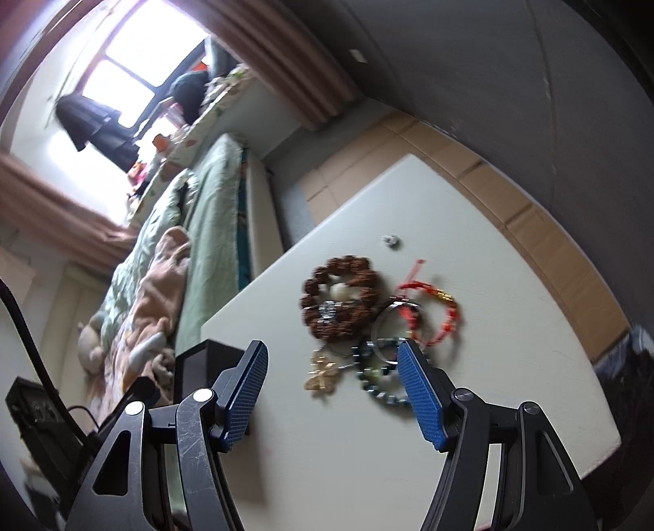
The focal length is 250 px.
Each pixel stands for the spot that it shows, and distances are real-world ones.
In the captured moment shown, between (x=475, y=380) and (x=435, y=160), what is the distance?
2.894ft

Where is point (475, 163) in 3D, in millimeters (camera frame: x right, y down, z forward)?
(495, -403, 689)

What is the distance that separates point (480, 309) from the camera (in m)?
0.163

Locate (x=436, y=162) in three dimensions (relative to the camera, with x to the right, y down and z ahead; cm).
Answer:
(38.7, -43.5, 79.3)

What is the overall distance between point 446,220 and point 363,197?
113 mm

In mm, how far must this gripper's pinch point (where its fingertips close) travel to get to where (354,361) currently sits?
83

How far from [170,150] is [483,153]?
6.085 ft

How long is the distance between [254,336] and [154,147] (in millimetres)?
1827

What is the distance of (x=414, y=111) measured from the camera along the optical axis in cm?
90.6

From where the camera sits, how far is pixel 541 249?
475 millimetres

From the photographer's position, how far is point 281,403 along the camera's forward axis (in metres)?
0.241

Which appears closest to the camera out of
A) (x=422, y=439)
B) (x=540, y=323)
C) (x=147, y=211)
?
(x=540, y=323)

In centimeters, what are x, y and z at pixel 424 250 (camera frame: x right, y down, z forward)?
(8.3, -2.7, 21.3)

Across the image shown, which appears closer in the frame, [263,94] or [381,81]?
[381,81]

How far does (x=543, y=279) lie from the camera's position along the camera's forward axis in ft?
1.479

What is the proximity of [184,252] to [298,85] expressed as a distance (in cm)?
118.5

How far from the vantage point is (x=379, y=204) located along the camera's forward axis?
0.267m

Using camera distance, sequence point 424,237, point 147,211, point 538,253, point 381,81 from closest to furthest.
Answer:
point 424,237, point 538,253, point 381,81, point 147,211

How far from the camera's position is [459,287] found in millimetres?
180

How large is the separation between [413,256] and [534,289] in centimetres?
11.2

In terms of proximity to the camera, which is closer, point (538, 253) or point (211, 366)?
point (211, 366)

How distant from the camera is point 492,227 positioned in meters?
0.176

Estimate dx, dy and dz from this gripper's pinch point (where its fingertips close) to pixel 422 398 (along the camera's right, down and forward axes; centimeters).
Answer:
(3.3, 0.7, -4.8)

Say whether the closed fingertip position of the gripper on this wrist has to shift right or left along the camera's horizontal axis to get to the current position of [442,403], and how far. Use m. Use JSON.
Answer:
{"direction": "right", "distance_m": 0.036}

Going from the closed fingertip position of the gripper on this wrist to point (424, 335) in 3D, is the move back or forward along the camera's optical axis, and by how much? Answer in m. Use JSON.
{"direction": "forward", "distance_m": 0.055}

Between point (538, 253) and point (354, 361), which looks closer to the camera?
point (354, 361)

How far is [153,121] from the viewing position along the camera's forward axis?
114.0cm
